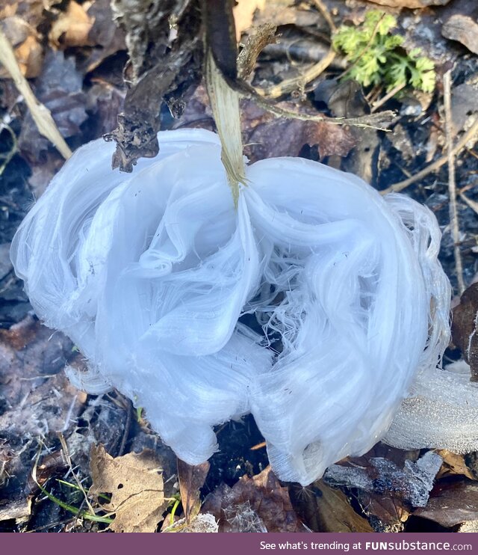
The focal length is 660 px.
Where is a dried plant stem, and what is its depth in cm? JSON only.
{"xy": [452, 182], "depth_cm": 20.6}
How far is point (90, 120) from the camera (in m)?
0.212
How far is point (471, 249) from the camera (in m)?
0.202
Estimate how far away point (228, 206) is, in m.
0.173
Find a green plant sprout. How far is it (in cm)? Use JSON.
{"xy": [382, 55], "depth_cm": 21.2}
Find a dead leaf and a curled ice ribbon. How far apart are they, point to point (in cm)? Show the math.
Dead leaf: at (390, 478), depth ≈ 18.3 cm
Curled ice ribbon: at (229, 273), depth ≈ 17.7 cm
Gap in the image plane ≈ 7.2 cm
Depth gap = 18.3 − 17.7 = 0.6 cm
Straight-line distance = √(gap in the image plane² + depth gap²) = √(7.2² + 0.6²) = 7.2 cm
